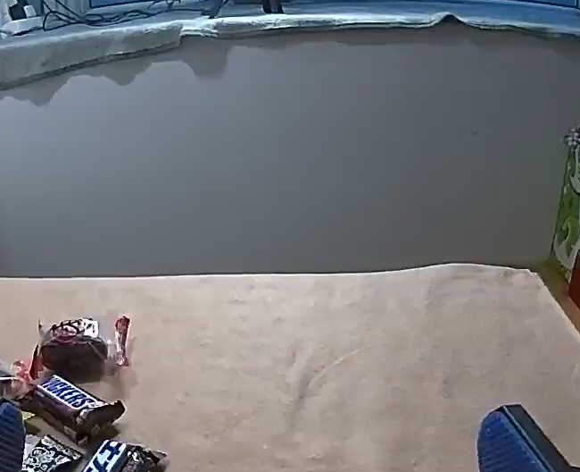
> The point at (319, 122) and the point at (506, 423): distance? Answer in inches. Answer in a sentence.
The vector from the point at (319, 122) to the point at (506, 423) has a length of 30.7 inches.
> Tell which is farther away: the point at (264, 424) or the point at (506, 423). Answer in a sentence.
Between the point at (264, 424) and the point at (506, 423), the object deeper in the scene is the point at (264, 424).
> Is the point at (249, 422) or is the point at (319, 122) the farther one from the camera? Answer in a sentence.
Comparing the point at (249, 422) with the point at (319, 122), the object at greater depth is the point at (319, 122).
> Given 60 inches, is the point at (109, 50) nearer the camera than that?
yes
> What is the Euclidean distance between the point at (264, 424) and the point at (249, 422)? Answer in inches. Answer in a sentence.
The point at (264, 424) and the point at (249, 422) are 0.4 inches apart.
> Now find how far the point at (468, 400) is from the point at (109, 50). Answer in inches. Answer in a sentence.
In the real scene, the point at (109, 50) and the point at (468, 400) are separated by 28.1 inches, point to point.
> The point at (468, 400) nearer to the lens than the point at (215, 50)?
yes
